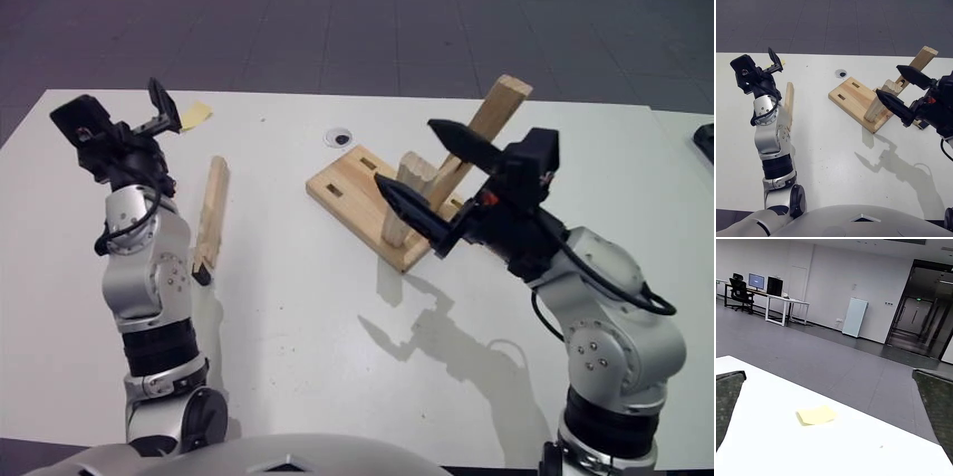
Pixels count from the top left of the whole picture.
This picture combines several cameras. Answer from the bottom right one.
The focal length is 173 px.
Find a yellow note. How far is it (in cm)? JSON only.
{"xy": [817, 414], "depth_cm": 41.7}
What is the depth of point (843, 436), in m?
0.376
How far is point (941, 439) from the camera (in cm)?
7.4
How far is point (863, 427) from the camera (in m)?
0.418
